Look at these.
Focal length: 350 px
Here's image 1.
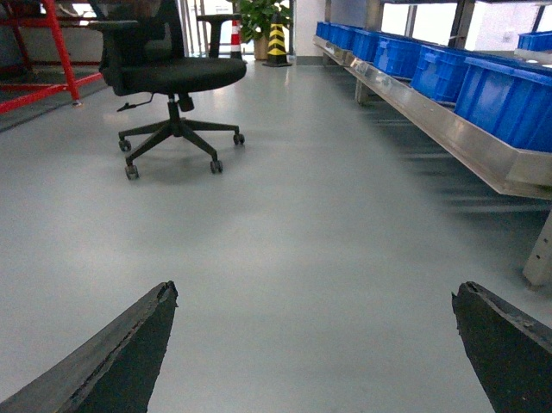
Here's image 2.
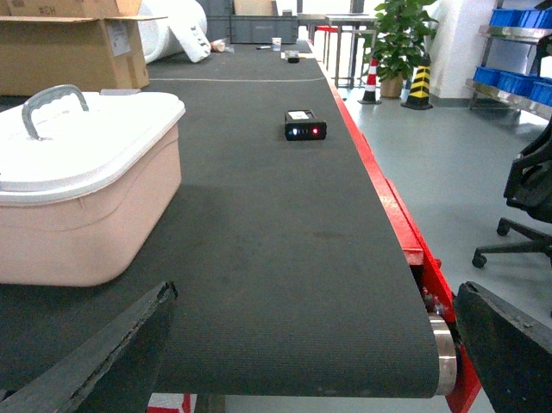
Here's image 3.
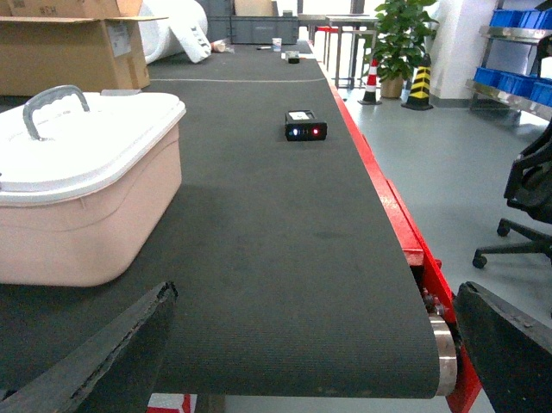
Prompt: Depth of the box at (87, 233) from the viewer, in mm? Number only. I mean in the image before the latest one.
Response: 343

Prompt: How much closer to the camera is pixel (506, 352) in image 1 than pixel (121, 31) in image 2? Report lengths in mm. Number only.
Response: 1101

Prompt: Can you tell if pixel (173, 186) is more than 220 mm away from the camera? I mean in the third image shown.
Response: Yes.

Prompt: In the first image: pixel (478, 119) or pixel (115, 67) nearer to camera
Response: pixel (478, 119)

